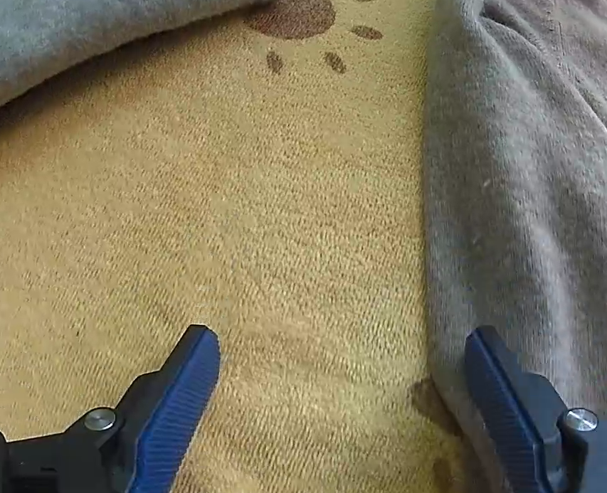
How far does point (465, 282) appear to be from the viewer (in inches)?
5.02

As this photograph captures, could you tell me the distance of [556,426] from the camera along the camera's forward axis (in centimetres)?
7.0

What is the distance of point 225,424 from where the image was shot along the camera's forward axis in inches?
4.65

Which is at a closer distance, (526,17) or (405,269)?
(405,269)

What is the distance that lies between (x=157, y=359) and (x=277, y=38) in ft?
0.434

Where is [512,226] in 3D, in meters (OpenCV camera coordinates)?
(0.064, -0.005, 0.124)

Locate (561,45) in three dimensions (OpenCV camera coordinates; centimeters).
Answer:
(12.9, -10.0, 17.5)

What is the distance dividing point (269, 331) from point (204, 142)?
0.069 m

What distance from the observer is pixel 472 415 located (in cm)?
11.4

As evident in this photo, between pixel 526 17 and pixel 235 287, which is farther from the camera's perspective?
pixel 526 17

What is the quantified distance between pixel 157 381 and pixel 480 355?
0.249ft

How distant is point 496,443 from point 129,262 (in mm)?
116

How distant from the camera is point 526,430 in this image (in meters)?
0.072

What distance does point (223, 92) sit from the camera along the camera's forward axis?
0.157m

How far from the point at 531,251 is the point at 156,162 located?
0.126 m

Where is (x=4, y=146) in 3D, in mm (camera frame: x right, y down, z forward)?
(-122, -38, 144)

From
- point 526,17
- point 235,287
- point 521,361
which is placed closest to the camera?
point 521,361

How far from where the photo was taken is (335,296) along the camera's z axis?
0.133 metres

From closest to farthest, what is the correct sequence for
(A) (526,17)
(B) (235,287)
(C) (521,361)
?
1. (C) (521,361)
2. (B) (235,287)
3. (A) (526,17)

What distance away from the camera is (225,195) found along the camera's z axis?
0.142 meters

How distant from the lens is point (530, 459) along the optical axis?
0.219 ft

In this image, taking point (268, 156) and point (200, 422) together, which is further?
point (268, 156)

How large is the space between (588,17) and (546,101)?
118 mm
